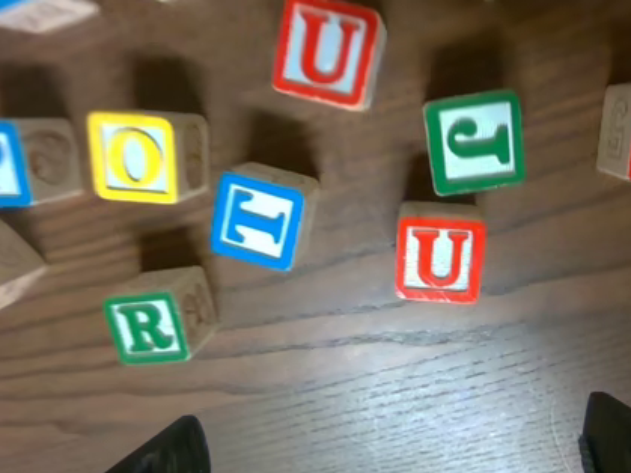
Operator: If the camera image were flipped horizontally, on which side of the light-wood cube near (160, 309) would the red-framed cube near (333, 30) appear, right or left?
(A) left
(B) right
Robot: (A)
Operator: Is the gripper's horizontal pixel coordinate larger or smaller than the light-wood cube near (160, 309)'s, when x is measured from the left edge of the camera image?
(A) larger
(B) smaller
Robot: (A)
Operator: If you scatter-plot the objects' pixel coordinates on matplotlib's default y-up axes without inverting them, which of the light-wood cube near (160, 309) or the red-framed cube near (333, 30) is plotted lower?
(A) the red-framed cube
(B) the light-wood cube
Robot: (A)
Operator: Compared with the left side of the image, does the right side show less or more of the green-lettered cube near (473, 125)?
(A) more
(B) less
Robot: (A)
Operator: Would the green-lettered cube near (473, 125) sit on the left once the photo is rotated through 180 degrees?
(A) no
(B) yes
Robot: (B)
